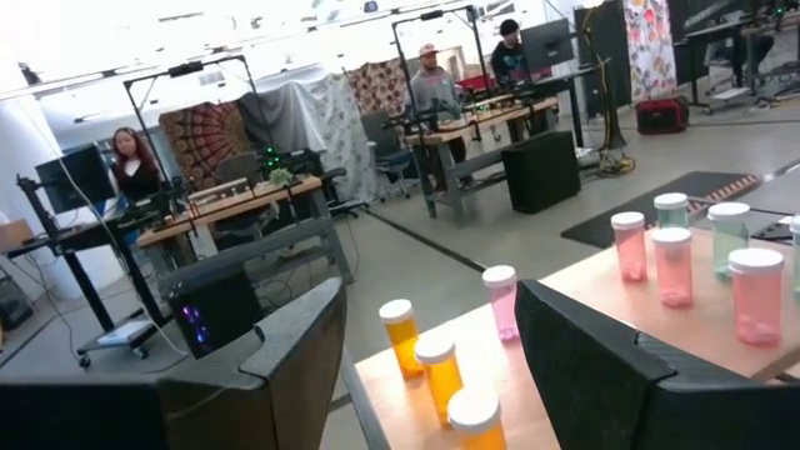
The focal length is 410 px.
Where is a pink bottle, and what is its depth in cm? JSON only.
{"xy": [756, 263], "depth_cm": 25.1}
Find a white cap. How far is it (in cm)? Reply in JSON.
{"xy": [473, 405], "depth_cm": 20.2}
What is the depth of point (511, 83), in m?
3.773
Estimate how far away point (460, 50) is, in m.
4.635
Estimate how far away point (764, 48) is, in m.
4.385
